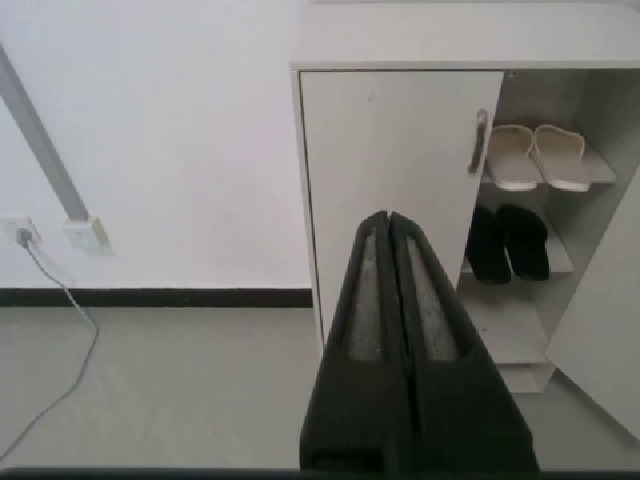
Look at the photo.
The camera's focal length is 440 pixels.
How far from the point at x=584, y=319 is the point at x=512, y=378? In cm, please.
32.9 centimetres
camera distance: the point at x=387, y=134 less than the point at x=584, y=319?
Yes
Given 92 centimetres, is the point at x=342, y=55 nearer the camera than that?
Yes
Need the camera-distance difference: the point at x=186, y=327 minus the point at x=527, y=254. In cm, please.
40.6 centimetres
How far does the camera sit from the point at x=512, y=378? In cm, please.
113.6 centimetres
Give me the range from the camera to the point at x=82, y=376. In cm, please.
125.8 centimetres
